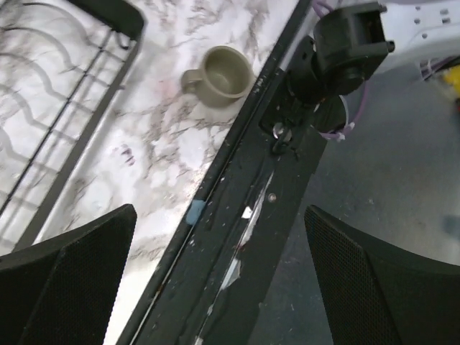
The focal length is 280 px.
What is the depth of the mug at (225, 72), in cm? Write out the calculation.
Real size ~ 7.5 cm
Edge pixels: (199, 98), (243, 57)
Size in the image = sqrt((243 - 199)**2 + (98 - 57)**2) = 60 px
Distance from the camera = focal length * real size / size in the image = 280 * 7.5 / 60 = 35.0 cm
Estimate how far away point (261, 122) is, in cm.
39.9
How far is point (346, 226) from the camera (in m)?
0.111
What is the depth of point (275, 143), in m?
0.401
